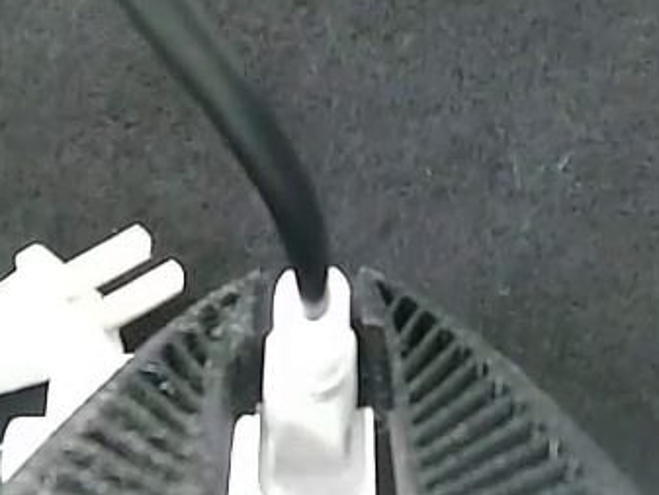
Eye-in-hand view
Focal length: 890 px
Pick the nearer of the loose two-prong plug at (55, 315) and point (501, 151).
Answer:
the loose two-prong plug at (55, 315)
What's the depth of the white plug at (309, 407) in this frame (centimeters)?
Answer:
approximately 12.1 cm
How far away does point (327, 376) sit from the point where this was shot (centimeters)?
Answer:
approximately 12.0 cm
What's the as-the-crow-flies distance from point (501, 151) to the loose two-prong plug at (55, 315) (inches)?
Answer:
approximately 3.3 in
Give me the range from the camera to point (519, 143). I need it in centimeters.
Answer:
approximately 16.6 cm
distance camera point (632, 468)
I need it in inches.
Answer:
approximately 5.9 in
